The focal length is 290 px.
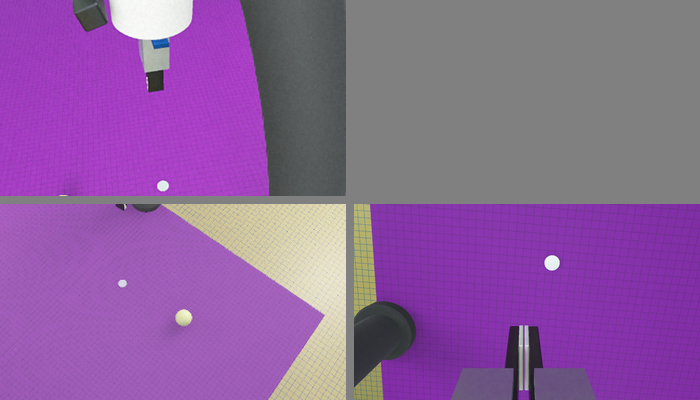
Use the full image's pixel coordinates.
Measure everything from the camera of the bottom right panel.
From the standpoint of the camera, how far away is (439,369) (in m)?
0.464

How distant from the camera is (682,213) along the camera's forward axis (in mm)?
390

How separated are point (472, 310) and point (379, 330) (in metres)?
0.128

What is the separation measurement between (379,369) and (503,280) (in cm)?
96.6

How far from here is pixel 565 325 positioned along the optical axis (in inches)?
17.24

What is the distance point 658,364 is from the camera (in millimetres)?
451

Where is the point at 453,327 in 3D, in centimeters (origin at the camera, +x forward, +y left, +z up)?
(44.4, 11.3, -3.9)

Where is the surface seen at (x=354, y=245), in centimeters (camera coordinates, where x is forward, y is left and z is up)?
(102.1, 61.4, 20.1)

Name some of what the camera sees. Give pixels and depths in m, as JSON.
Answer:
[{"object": "coin", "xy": [552, 263], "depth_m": 0.411}]

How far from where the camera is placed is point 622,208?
1.280 ft

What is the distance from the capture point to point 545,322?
43.7cm

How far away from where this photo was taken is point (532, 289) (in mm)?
424

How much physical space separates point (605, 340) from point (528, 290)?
14.4 centimetres

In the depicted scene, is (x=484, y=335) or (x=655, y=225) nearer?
(x=655, y=225)

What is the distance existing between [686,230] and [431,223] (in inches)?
13.93

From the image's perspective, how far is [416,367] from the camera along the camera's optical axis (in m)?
0.465

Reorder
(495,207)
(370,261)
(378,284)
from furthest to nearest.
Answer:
(370,261) > (378,284) > (495,207)

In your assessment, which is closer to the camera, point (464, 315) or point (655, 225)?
point (655, 225)
